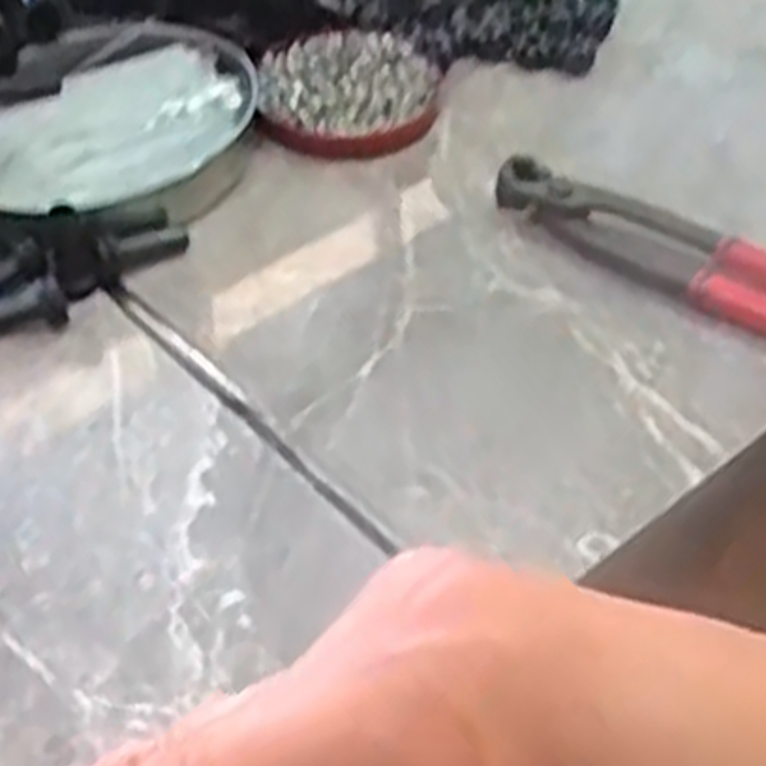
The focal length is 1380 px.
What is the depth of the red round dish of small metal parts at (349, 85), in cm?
59.5
